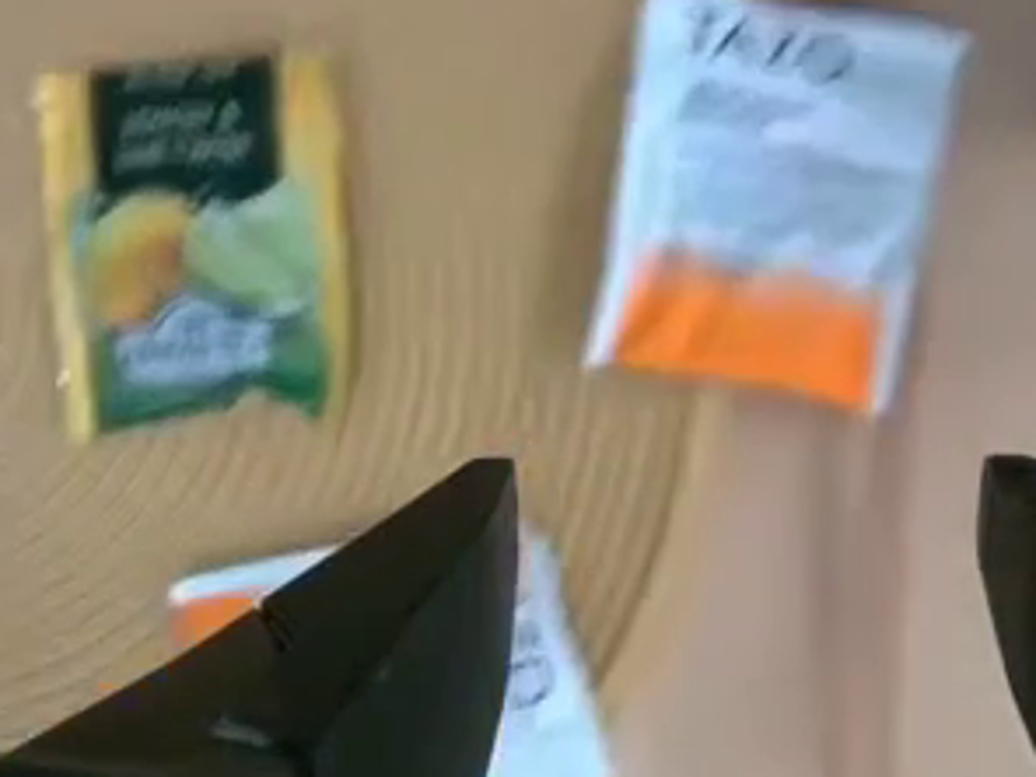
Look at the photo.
**Question:** Not the length, the width: how wide is the white TAZO sachet @ (x=792, y=99)? (Unit: centimetres) Round it. Spell it out.
**Answer:** seven centimetres

